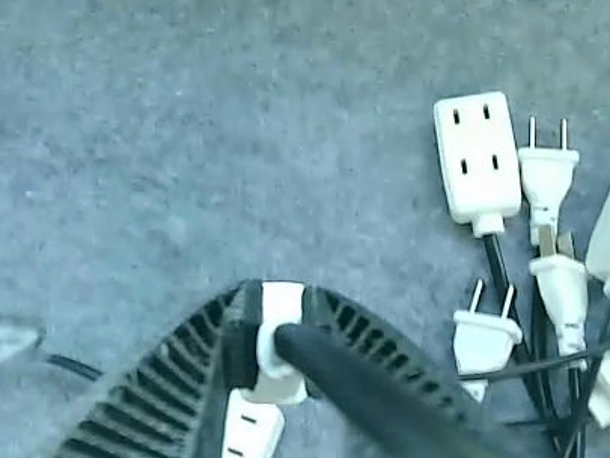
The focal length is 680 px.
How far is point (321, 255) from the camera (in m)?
0.284
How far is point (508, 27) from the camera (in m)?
0.303
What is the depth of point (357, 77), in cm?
31.0
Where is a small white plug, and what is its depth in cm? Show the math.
Position in the image: (544, 167)
Edges: (521, 180), (571, 180)
Size in pixels = 571 - 521 = 50 px
Physical size: about 1.9 cm
Distance from the camera = focal length * physical size / size in pixels = 680 * 1.9 / 50 = 25.8 cm
